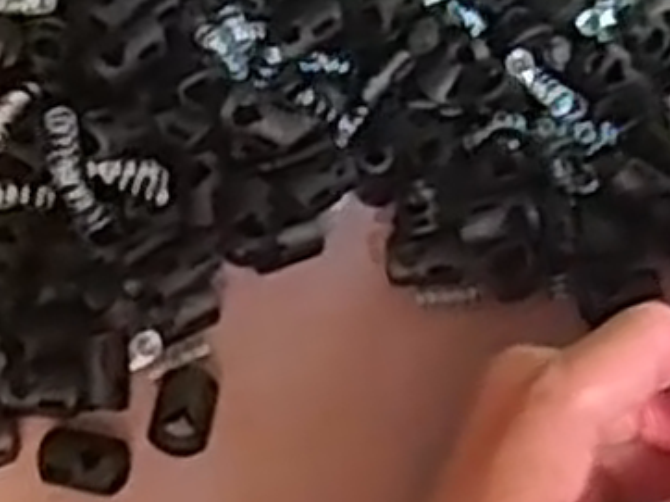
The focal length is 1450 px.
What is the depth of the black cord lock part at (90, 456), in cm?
33.9
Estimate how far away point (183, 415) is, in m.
0.343
